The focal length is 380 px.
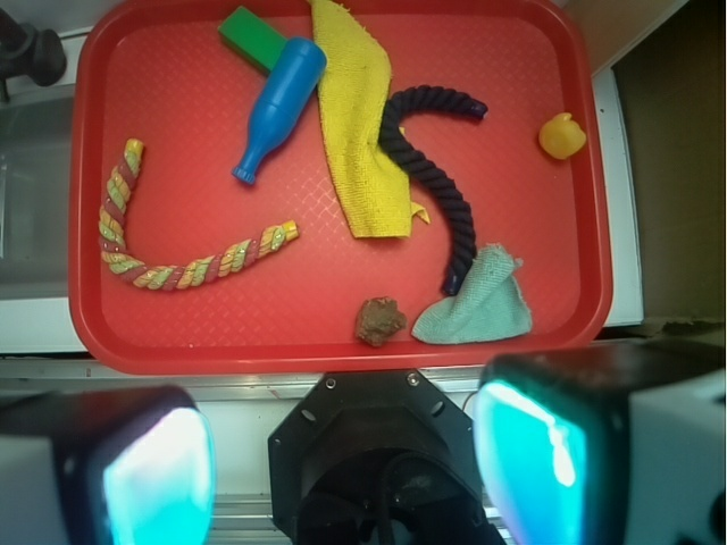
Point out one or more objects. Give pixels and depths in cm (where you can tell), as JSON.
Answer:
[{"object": "red tray", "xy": [228, 329], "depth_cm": 27.7}, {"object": "multicolored rope", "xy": [183, 274]}]

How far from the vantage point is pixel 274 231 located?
273 millimetres

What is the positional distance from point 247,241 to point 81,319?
0.132 meters

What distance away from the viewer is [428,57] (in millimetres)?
291

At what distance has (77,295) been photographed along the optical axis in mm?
260

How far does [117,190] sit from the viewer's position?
10.50 inches

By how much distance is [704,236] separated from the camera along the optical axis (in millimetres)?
242

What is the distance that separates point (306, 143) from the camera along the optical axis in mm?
284

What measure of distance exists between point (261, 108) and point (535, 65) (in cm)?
22.5

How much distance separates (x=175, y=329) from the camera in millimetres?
276

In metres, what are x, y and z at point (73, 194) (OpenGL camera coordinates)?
(-0.201, 0.062, -0.265)

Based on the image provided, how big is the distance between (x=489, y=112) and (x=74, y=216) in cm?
32.5

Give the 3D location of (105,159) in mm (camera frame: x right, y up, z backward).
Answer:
(-187, 92, -281)

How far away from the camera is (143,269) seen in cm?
26.6

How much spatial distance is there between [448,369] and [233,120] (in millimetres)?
250
